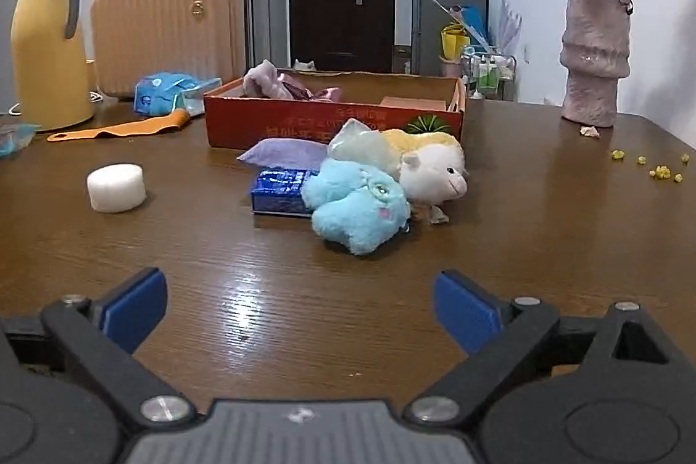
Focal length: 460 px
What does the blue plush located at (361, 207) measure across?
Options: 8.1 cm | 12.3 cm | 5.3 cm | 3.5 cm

8.1 cm

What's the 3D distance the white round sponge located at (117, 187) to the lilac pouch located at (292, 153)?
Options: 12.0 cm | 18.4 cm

18.4 cm

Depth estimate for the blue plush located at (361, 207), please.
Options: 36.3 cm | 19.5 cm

36.3 cm

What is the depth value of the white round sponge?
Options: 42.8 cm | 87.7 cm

42.8 cm

